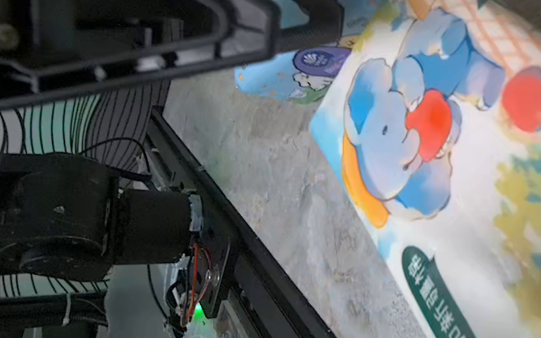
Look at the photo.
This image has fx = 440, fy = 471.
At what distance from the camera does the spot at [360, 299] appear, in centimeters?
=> 24.9 cm.
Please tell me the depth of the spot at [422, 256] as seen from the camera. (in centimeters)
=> 13.4 cm.
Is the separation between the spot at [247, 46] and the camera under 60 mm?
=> Nope.
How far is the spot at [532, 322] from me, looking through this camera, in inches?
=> 3.9 in.
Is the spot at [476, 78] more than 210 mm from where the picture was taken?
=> Nope.
